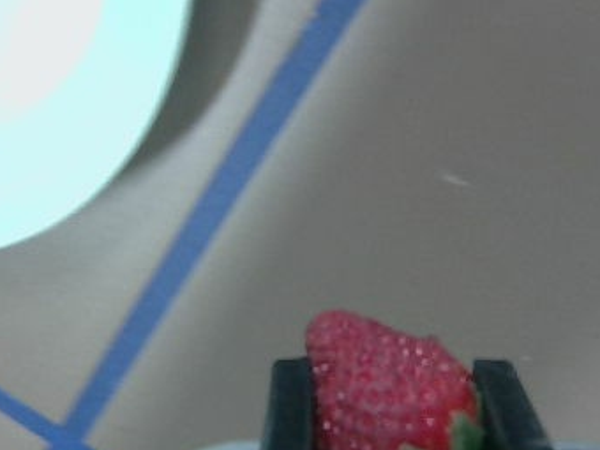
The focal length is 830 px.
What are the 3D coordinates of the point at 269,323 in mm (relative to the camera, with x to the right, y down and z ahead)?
(-9, 30, 253)

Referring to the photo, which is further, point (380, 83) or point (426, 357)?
point (380, 83)

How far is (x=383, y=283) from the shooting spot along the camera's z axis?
238mm

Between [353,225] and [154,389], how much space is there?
3.67 inches

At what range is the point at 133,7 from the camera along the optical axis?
20.9 centimetres

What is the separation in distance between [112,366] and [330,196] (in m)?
0.100

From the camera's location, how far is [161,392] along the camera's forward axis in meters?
0.275

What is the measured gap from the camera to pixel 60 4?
0.724 feet

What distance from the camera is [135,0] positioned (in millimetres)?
208

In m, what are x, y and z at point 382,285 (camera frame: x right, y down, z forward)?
(0.024, 0.017, 0.238)

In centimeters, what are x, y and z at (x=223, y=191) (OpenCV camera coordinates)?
(-2.2, -1.0, 23.8)

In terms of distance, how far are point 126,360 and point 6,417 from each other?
5.8cm

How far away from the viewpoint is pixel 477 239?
0.225 metres

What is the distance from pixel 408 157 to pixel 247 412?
10.3 cm

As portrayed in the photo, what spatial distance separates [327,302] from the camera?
245 mm

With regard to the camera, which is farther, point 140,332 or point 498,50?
point 140,332

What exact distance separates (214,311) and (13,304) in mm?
70

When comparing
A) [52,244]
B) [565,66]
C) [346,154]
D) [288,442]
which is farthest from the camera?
[52,244]

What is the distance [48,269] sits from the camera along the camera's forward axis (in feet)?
0.871

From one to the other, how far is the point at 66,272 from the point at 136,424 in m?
0.059

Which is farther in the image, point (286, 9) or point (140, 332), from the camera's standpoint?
point (140, 332)

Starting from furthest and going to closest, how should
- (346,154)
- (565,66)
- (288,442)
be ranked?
(346,154) > (565,66) > (288,442)

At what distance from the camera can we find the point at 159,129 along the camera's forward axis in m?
0.235
